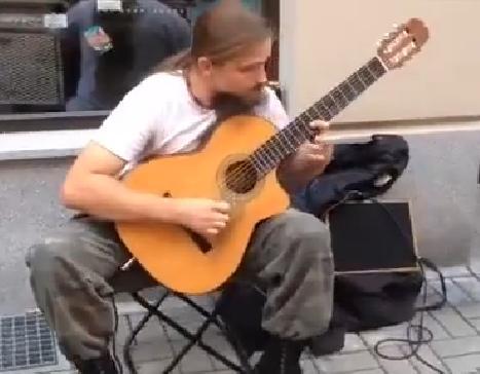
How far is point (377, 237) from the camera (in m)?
2.938
